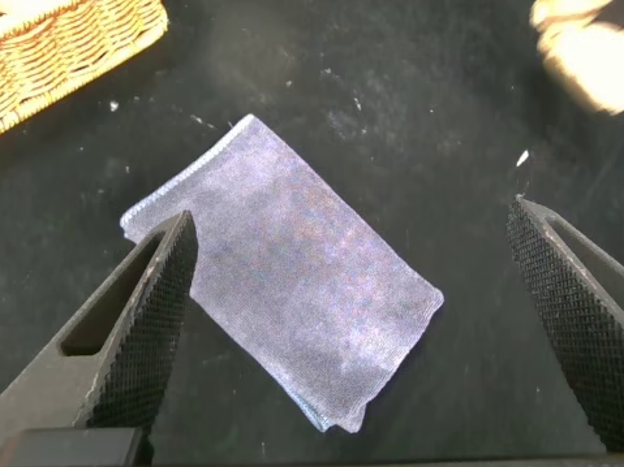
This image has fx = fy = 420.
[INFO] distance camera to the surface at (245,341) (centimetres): 24
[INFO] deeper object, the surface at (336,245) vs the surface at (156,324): surface at (336,245)
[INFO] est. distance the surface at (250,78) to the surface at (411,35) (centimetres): 16
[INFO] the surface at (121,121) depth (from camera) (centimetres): 28
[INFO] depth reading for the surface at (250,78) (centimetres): 31
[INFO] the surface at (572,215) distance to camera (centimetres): 34
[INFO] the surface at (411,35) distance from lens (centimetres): 37
